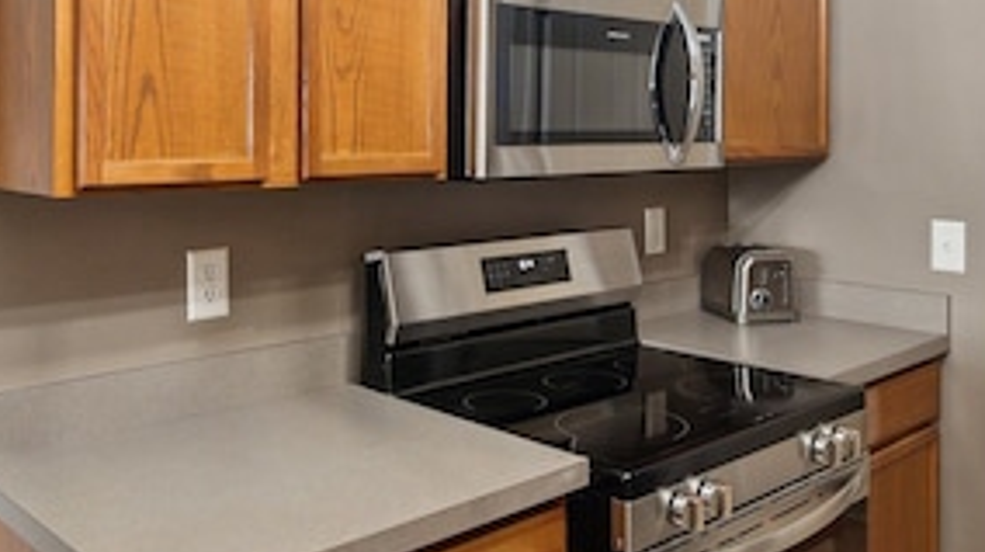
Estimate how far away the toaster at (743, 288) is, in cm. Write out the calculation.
Opposite edges: (698, 283), (798, 283)
True size ≈ 26.9 cm
Size in the image = 798 - 698 = 100 px
Focal length ≈ 1060 px
Depth = focal length × true size / size in the image = 1060 × 26.9 / 100 = 285.1 cm
